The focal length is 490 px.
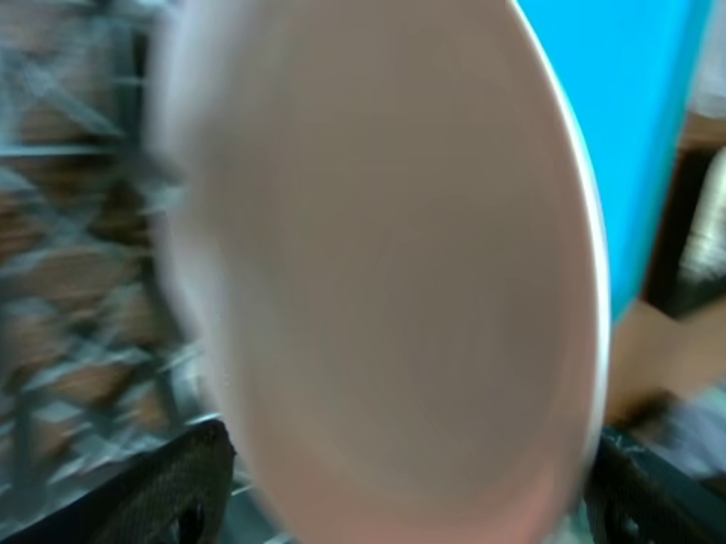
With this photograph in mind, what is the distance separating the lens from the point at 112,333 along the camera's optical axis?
239 mm

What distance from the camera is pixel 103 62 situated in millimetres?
193

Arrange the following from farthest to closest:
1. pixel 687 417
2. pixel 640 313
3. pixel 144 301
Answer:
pixel 687 417 > pixel 640 313 > pixel 144 301

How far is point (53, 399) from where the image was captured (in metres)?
0.237

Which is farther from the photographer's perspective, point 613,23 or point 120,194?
point 613,23

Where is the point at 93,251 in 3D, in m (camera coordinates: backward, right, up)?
(-0.220, -0.114, 0.009)

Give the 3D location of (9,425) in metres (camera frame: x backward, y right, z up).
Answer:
(-0.230, -0.155, -0.068)

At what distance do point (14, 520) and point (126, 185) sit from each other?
0.549ft

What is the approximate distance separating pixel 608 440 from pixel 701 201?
1.512 ft

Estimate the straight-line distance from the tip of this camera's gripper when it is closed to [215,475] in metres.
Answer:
0.037

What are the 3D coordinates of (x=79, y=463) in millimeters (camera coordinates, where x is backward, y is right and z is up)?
(-252, -138, -94)

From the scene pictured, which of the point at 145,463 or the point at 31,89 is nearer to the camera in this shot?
the point at 145,463

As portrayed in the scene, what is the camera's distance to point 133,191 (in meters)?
0.216

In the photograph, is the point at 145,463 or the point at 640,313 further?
the point at 640,313

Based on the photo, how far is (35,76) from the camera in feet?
0.607

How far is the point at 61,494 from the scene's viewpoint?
0.825 feet

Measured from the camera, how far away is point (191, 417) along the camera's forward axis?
0.891ft

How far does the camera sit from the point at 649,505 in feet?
0.234

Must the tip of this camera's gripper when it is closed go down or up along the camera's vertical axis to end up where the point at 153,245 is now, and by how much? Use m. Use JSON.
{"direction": "up", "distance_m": 0.046}

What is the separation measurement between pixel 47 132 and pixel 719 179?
0.582 m

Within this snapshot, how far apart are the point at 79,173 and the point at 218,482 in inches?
6.18

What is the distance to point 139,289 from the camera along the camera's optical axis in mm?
236

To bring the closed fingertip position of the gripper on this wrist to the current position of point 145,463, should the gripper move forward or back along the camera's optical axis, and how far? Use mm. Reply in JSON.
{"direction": "back", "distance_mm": 19}

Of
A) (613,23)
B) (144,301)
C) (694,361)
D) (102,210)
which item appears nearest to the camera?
(102,210)

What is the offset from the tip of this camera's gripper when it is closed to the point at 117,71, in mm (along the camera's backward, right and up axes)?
(-102, -102, 111)
